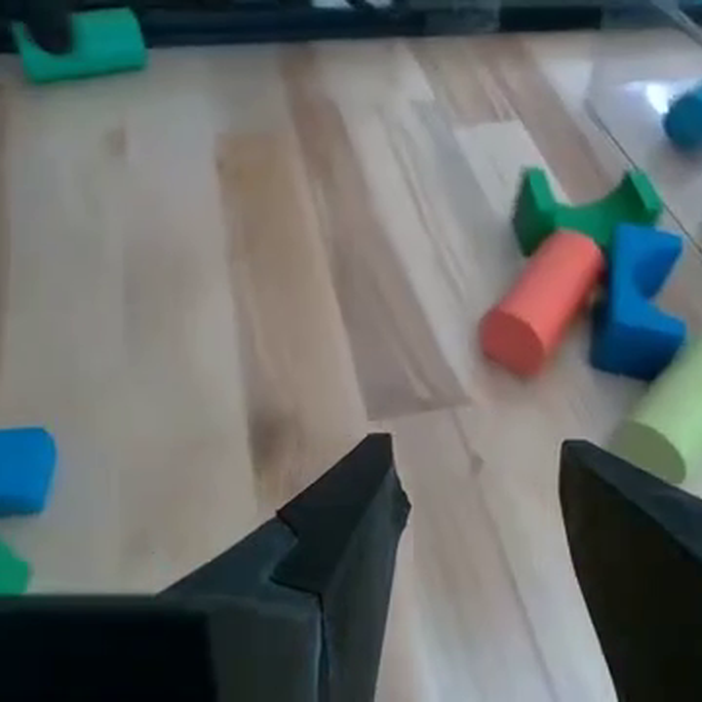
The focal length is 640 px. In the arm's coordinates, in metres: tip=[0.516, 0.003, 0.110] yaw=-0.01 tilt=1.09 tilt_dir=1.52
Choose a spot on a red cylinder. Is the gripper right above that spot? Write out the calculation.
Red cylinder: pixel (543, 301)
Spot straight below the gripper: (435, 652)
Error right in the image ≈ 0.041 m
Error up in the image ≈ 0.119 m
Image right, in the arm's axes = (cos(yaw), sin(yaw)) = (cos(-0.01), sin(-0.01)) = (1.000, -0.010)
Image up, in the arm's axes = (-sin(yaw), cos(yaw)) = (0.010, 1.000)
Move = error right · image right + error up · image up = 0.041 · (1.000, -0.010) + 0.119 · (0.010, 1.000) = (0.042, 0.119) m
New position = tip + move = (0.516, 0.003) + (0.042, 0.119) = (0.558, 0.122) m
Distance to move = √(0.042² + 0.119²) = 0.126 m
Lined up (within 0.02 m)? 0.126 ≥ 0.02, so no
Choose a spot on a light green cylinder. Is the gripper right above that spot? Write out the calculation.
Light green cylinder: pixel (689, 400)
Spot straight below the gripper: (435, 652)
Error right in the image ≈ 0.089 m
Error up in the image ≈ 0.078 m
Image right, in the arm's axes = (cos(yaw), sin(yaw)) = (cos(-0.01), sin(-0.01)) = (1.000, -0.010)
Image up, in the arm's axes = (-sin(yaw), cos(yaw)) = (0.010, 1.000)
Move = error right · image right + error up · image up = 0.089 · (1.000, -0.010) + 0.078 · (0.010, 1.000) = (0.090, 0.077) m
New position = tip + move = (0.516, 0.003) + (0.090, 0.077) = (0.606, 0.080) m
Distance to move = √(0.090² + 0.077²) = 0.118 m
Lined up (within 0.02 m)? 0.118 ≥ 0.02, so no
